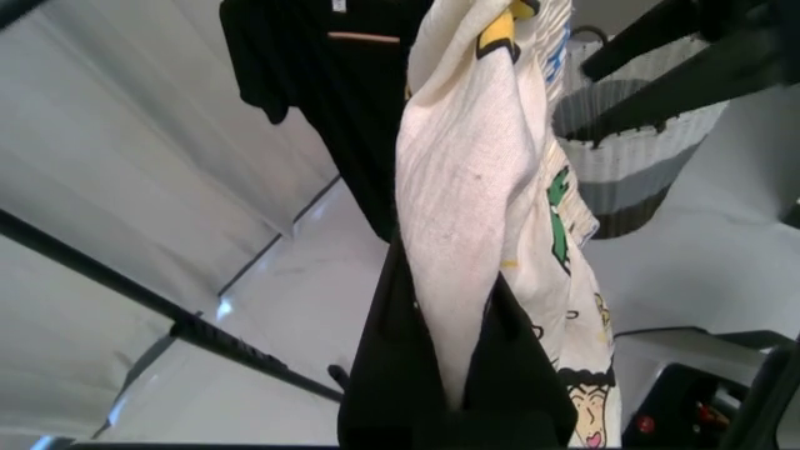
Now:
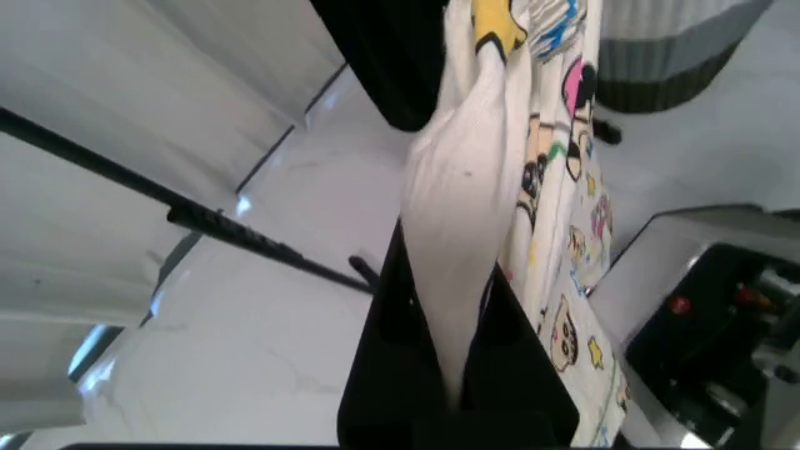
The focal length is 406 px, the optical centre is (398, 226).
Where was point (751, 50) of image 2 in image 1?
[682, 190]
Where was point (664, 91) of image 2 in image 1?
[614, 222]
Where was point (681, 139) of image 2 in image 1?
[634, 262]
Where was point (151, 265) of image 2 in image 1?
[119, 368]
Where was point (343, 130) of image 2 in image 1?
[328, 240]
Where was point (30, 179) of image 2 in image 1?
[17, 278]
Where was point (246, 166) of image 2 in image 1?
[232, 270]
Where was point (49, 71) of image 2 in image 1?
[63, 181]
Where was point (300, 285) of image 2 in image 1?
[276, 395]
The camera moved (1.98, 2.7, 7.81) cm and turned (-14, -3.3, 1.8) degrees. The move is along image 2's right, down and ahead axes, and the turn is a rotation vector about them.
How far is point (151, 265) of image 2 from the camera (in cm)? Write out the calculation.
Same point in image 1: (119, 368)
Lens distortion: small
Corrected for the turn = (119, 368) rotated by (14, 3.3, -1.8) degrees = (168, 268)
Disparity in x = 168 - 151 = 17 px
Pixels from centre = 168 - 398 = -230 px
Depth = (focal length * move right - pixels from centre * move ahead) / disparity = (406 * 1.98 - (-230) * 7.81) / 17 = (803.88 - (-1796.3)) / 17 = 2600.18 / 17 = 153.0 cm
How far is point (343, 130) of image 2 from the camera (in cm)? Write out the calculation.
Same point in image 1: (328, 240)
Lens distortion: small
Corrected for the turn = (328, 240) rotated by (14, 3.3, -1.8) degrees = (350, 142)
Disparity in y = 142 - 130 = 12 px
Pixels from centre = 142 - 226 = -84 px
Depth = (focal length * move down - pixels from centre * move ahead) / disparity = (406 * 2.7 - (-84) * 7.81) / 12 = (1096.2 - (-656.04)) / 12 = 1752.24 / 12 = 146.0 cm
